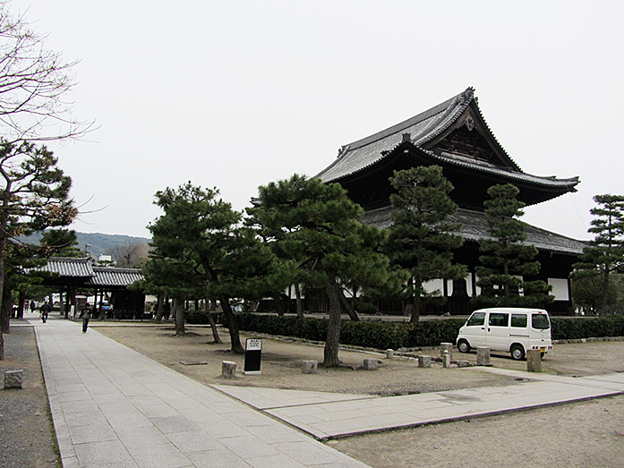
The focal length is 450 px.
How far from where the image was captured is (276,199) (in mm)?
13180

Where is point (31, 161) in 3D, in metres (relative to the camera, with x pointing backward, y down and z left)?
(-18.09, -2.93, 11.34)

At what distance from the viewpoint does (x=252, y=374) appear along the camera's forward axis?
11453mm

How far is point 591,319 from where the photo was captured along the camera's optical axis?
22625 millimetres

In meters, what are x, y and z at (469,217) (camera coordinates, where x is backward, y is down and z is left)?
(-22.66, -0.82, -7.98)

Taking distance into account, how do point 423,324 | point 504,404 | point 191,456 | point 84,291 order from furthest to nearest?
point 84,291 > point 423,324 > point 504,404 > point 191,456

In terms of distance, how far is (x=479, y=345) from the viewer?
16500 millimetres

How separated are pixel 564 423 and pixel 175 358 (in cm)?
1164

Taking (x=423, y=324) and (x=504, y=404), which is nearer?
(x=504, y=404)

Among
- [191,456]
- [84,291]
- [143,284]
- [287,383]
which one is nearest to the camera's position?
[191,456]

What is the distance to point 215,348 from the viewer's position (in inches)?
727

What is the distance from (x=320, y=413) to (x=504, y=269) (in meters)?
14.1

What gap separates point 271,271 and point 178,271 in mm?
3451

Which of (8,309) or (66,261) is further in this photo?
(66,261)

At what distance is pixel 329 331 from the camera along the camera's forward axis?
13195mm

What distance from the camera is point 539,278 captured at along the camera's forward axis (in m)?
22.6

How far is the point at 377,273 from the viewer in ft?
40.1

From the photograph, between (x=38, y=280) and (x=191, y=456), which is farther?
(x=38, y=280)

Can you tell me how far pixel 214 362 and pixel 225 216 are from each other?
4919 millimetres

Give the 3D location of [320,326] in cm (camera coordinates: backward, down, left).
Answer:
(-2014, 415, -36)

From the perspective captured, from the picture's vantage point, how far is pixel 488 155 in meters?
25.6

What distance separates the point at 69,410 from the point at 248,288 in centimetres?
693

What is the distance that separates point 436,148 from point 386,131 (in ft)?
28.0
